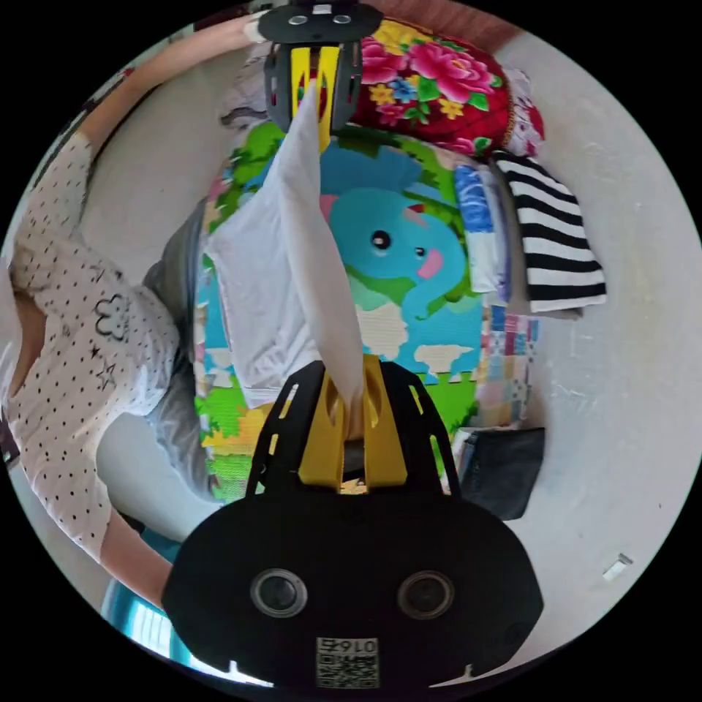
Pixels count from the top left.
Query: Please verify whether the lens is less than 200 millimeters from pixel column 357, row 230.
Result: No
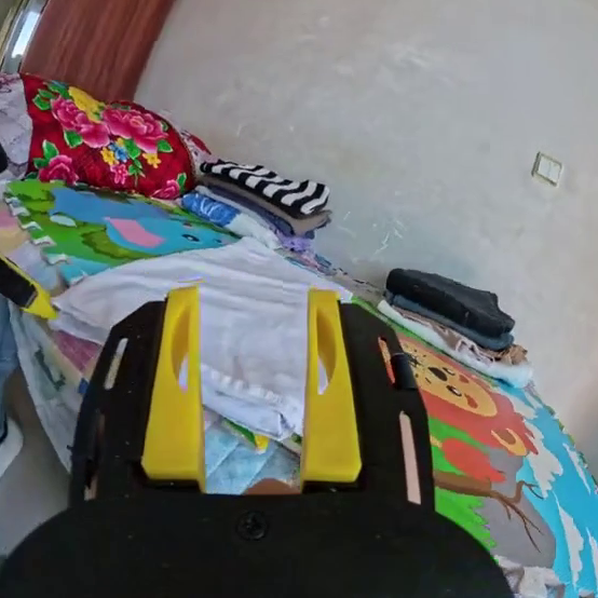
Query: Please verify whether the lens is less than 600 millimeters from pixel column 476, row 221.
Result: No
